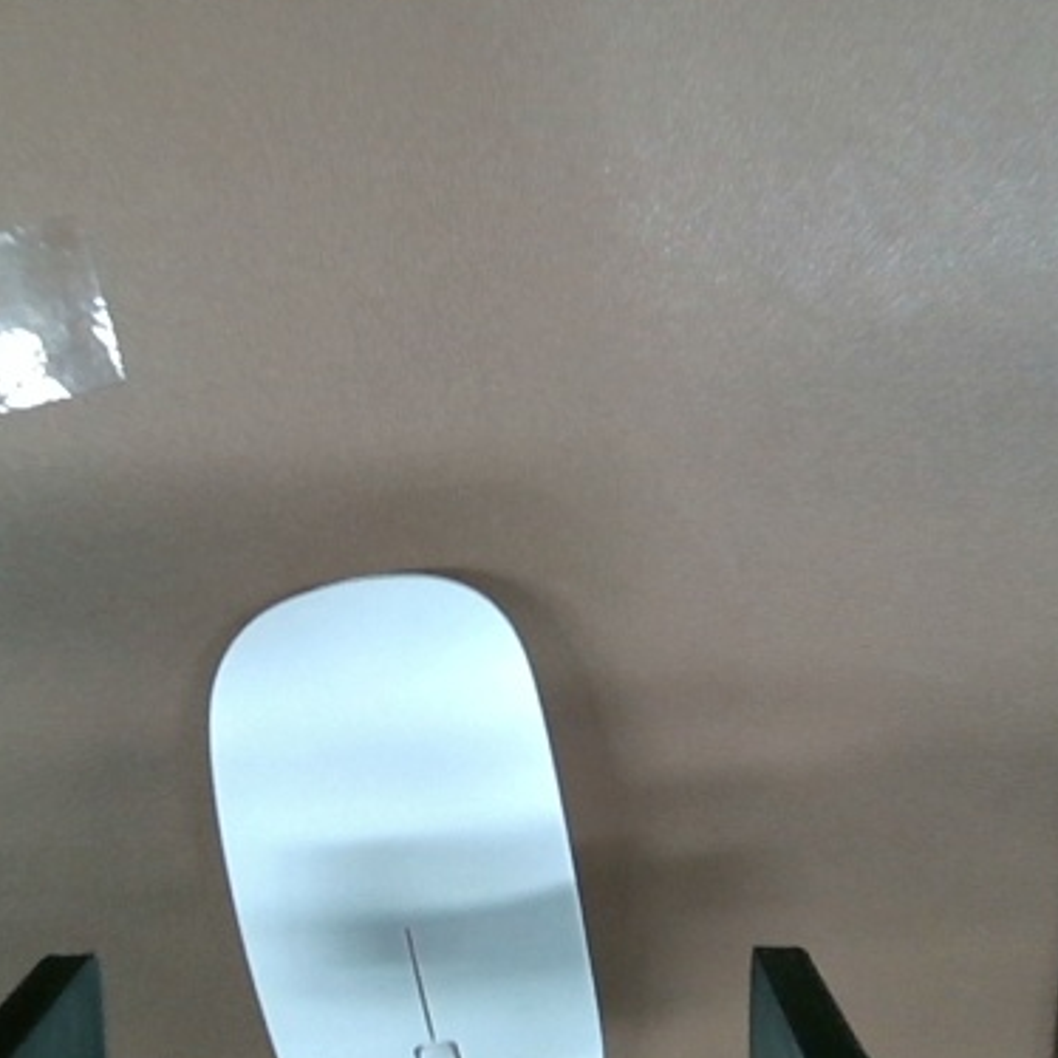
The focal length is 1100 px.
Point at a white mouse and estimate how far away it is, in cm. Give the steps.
Location: (408, 872)
Endpoints: (235, 908), (571, 843)
Apparent size = sqrt((571 - 235)**2 + (908 - 843)**2) = 342 px
Physical size ~ 5.9 cm
Depth = focal length * physical size / apparent size = 1100 * 5.9 / 342 = 19.0 cm
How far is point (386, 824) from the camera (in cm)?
18.9
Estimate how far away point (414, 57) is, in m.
0.182
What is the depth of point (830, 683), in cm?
19.8
